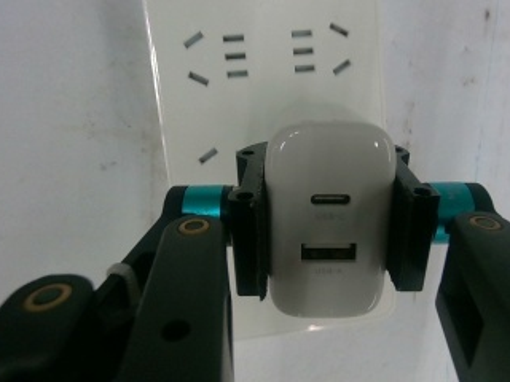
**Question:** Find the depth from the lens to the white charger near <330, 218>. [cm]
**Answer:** It's roughly 9 cm from the lens.

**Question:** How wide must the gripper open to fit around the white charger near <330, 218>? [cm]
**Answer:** 3 cm wide.

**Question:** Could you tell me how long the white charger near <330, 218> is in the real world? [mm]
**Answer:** Around 54 mm, longest side.

